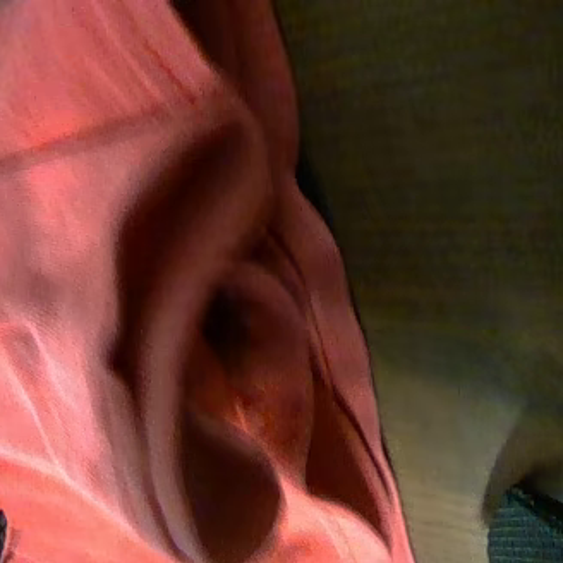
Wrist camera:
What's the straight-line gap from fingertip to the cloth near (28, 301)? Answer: It's 6.4 cm.
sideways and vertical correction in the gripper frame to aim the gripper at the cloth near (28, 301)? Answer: The gripper should go 4.7 cm to the left and 2.3 cm up.
